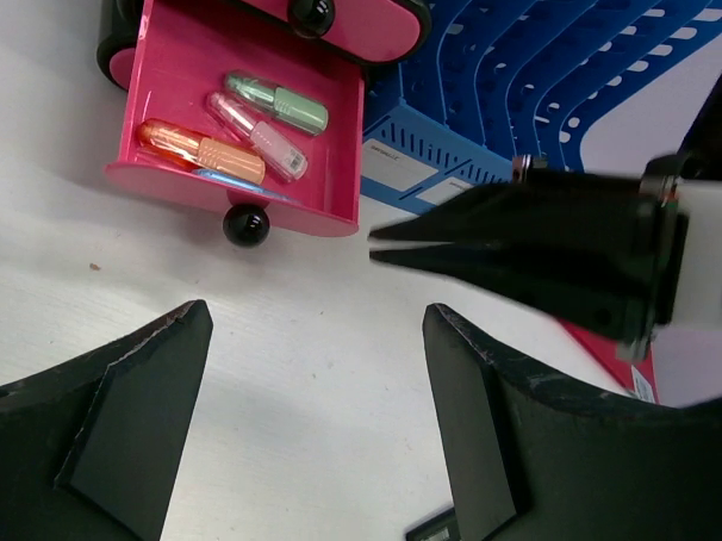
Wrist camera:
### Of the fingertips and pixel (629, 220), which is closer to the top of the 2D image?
pixel (629, 220)

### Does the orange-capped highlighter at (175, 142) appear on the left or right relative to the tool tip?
left

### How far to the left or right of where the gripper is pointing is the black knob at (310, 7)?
0.9 centimeters left

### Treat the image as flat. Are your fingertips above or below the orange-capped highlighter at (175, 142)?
below

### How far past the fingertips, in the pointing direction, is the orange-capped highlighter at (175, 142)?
16.1 centimeters

